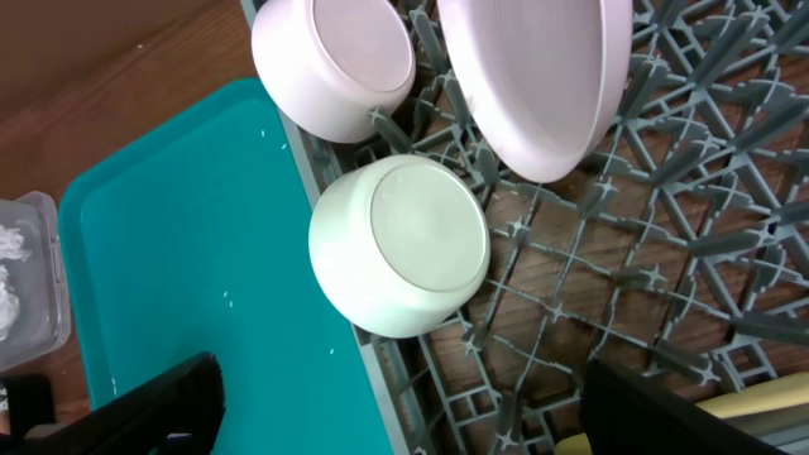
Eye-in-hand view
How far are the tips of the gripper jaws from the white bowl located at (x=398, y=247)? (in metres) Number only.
0.133
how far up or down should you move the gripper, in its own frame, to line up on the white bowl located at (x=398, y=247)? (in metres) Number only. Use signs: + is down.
0.033
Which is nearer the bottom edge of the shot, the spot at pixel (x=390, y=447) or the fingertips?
the spot at pixel (x=390, y=447)
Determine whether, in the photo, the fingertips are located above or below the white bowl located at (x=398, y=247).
below
